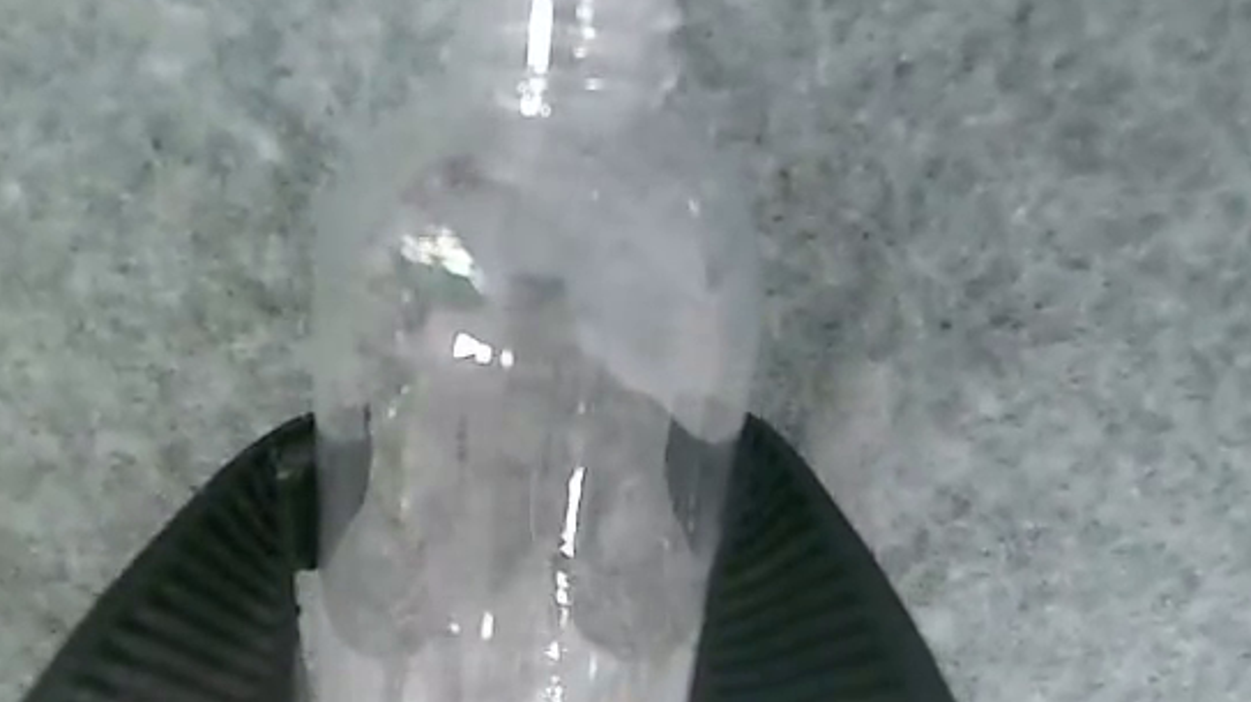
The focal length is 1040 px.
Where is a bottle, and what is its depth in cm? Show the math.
Position in the image: (535, 275)
Opposite edges: (316, 365), (752, 365)
Size in the image = 752 − 316 = 436 px
Actual size ≈ 5.2 cm
Distance from the camera = focal length × actual size ÷ size in the image = 1040 × 5.2 ÷ 436 = 12.4 cm
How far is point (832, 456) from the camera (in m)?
0.137
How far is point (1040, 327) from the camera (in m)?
0.131
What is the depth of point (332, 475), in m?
0.121
